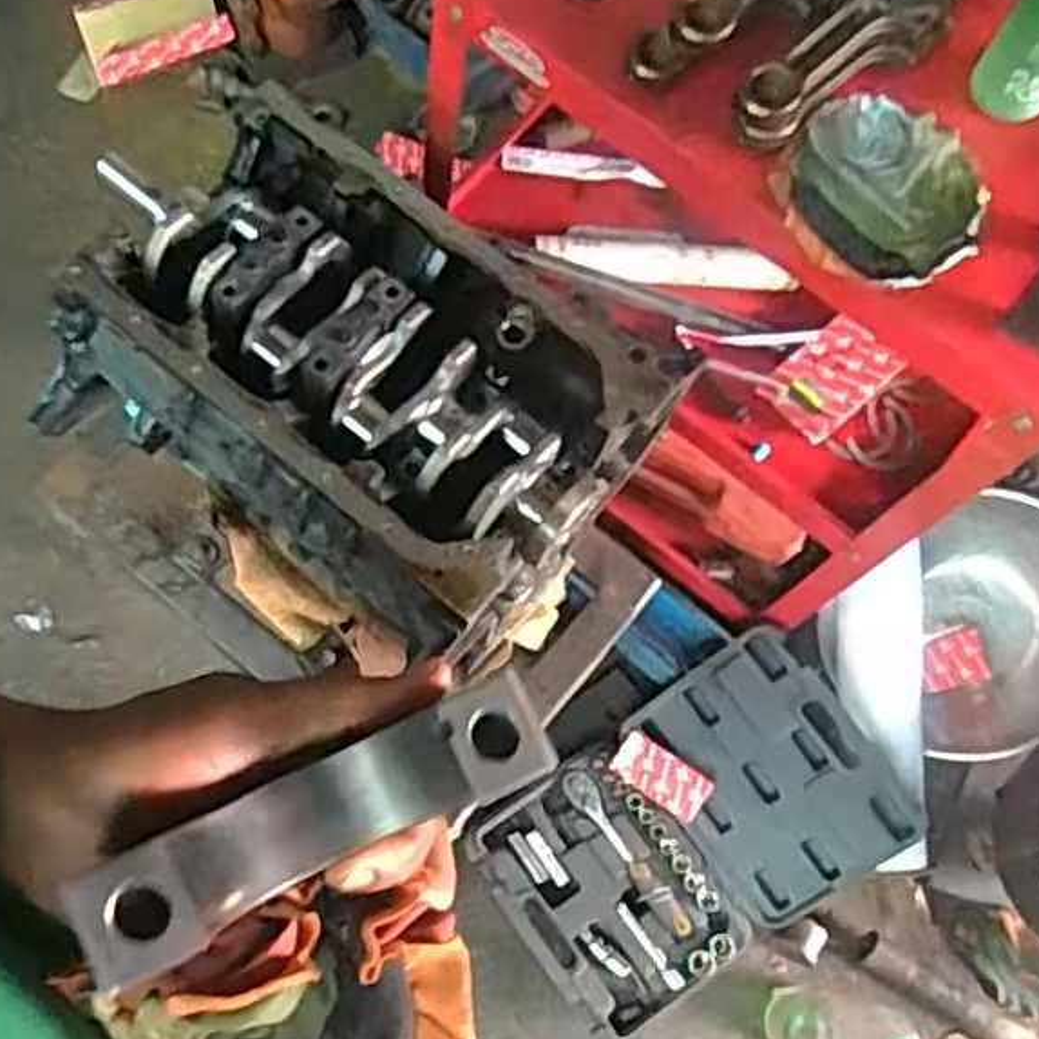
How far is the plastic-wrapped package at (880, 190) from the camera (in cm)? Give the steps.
Edge pixels: (775, 190), (988, 190)
True size ≈ 17.2 cm
Apparent size = 988 - 775 = 213 px
Focal length ≈ 1040 px
Depth = focal length · true size / apparent size = 1040 · 17.2 / 213 = 84.0 cm
